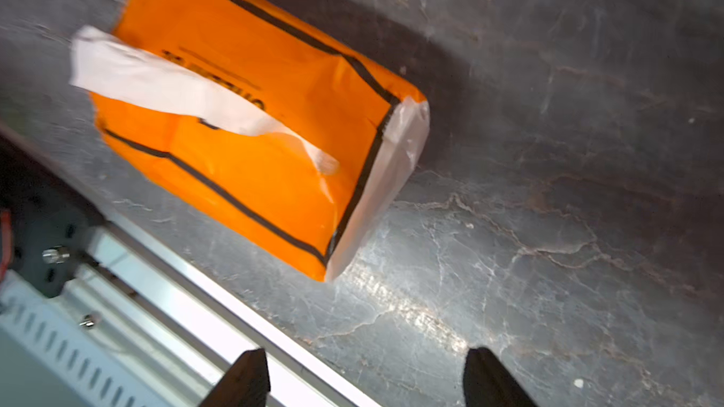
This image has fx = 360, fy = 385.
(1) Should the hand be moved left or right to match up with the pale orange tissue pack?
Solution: left
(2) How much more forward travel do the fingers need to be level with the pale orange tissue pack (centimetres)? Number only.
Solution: 7.2
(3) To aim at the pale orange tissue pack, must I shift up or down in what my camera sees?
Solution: up
